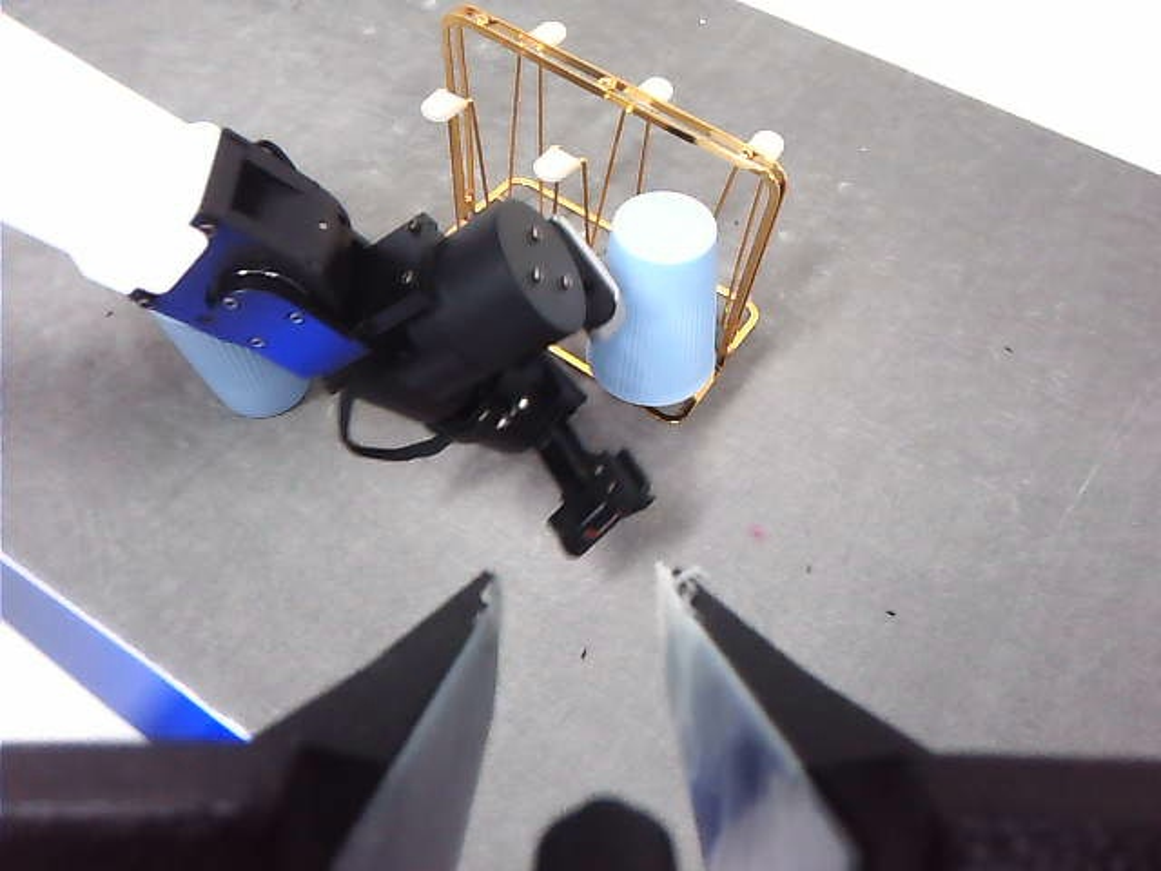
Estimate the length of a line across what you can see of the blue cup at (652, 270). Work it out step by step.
Physical span ≈ 12.5 cm
Endpoints: (652, 193), (652, 405)
Apparent span = 405 - 193 = 212 px
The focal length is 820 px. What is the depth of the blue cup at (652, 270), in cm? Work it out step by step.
Depth = focal length × physical span / apparent span = 820 × 12.5 / 212 = 48.3 cm
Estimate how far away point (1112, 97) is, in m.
0.703
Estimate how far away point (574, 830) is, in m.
0.410
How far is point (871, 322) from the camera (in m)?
0.604
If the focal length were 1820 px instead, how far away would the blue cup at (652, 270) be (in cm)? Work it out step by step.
Depth = focal length × physical span / apparent span = 1820 × 12.5 / 212 = 107.3 cm
